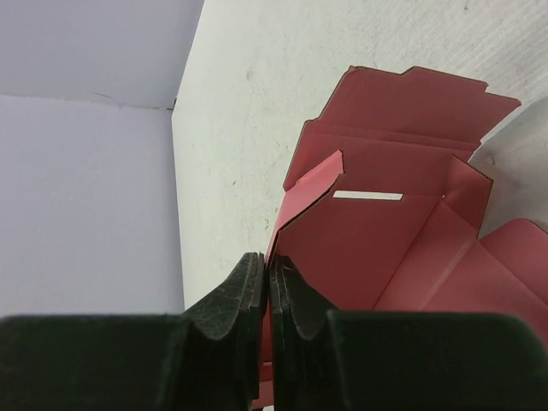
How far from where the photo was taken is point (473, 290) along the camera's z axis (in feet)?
0.483

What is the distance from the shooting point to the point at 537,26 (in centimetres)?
12.5

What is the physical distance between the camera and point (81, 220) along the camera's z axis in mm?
749

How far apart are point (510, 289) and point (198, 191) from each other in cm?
52.9

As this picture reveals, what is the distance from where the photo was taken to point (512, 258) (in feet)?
0.431

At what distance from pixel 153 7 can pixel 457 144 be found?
655 mm

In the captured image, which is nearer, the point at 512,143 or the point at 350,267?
the point at 512,143

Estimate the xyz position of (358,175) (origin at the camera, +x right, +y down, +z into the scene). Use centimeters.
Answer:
(3.4, -1.2, 14.1)

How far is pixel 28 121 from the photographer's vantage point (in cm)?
76.3

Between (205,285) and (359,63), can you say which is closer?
(359,63)

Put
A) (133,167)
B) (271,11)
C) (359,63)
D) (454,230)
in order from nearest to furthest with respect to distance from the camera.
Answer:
(454,230) < (359,63) < (271,11) < (133,167)

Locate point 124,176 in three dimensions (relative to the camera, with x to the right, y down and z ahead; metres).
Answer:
(-0.353, -0.068, 0.815)

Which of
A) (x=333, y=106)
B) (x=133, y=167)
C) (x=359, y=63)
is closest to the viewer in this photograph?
(x=333, y=106)

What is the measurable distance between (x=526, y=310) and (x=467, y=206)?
4.4 cm

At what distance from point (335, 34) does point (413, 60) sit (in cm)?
8.3

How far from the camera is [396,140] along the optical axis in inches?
5.24

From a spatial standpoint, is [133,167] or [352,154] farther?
[133,167]

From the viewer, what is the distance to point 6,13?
58.6 centimetres

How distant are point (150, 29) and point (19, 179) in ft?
1.365

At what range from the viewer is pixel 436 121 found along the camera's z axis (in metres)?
0.130

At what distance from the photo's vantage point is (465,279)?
0.151 metres

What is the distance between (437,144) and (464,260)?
5.3 centimetres

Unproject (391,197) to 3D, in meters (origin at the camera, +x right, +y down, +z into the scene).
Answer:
(0.056, -0.004, 0.167)
